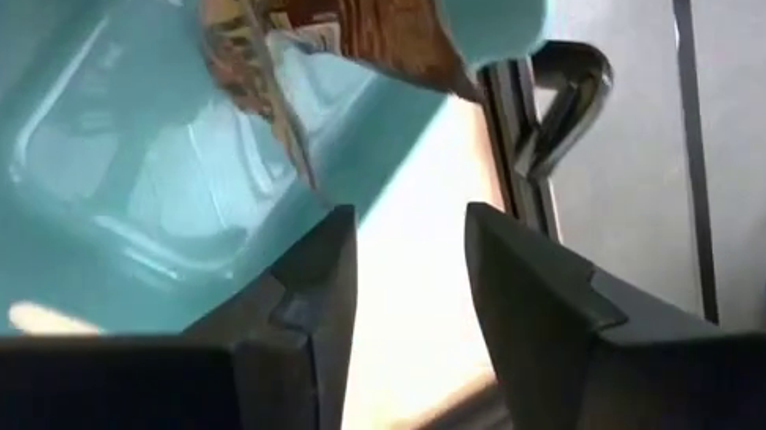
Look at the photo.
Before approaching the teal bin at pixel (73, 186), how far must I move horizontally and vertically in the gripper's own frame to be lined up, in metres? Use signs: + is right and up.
(-0.129, -0.033)
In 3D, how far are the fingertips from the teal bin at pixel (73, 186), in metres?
0.162
